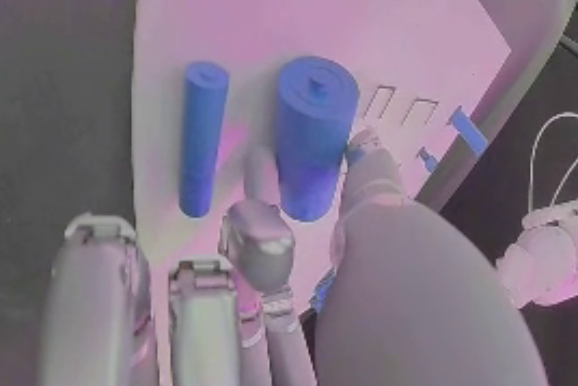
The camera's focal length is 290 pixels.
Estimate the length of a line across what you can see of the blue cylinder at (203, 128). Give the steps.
Actual size ≈ 4.8 cm
Opposite edges: (198, 217), (207, 64)
Apparent size = √((207 − 198)² + (217 − 64)²) = 153 px
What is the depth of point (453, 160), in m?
0.47
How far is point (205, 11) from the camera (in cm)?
7.5
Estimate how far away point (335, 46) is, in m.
0.12
